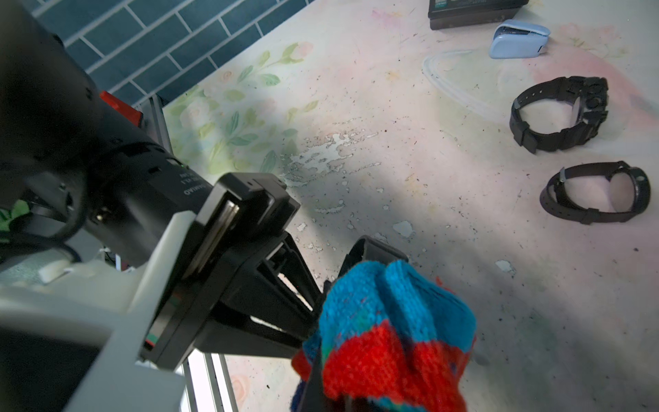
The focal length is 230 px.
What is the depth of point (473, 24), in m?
0.35
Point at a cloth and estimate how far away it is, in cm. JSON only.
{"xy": [385, 318], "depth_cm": 7.6}
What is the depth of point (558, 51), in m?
0.30
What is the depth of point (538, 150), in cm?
26.1
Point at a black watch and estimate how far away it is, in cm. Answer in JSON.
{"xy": [580, 90], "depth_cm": 23.5}
